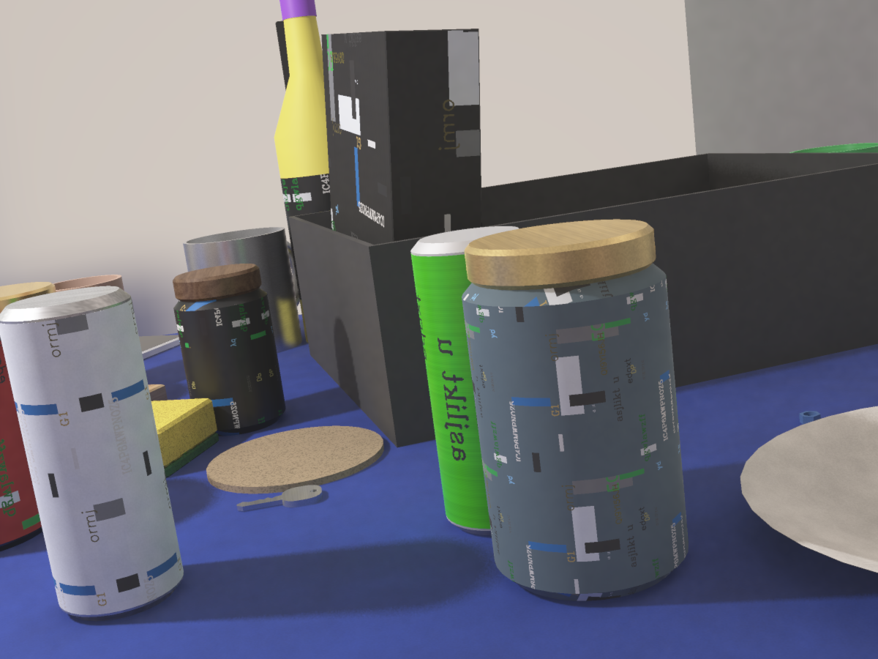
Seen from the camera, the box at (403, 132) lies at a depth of 0.646 metres.
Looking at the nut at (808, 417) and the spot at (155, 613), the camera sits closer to the spot at (155, 613).
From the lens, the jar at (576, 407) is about 0.374 metres away.
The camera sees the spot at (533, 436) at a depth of 0.382 metres.
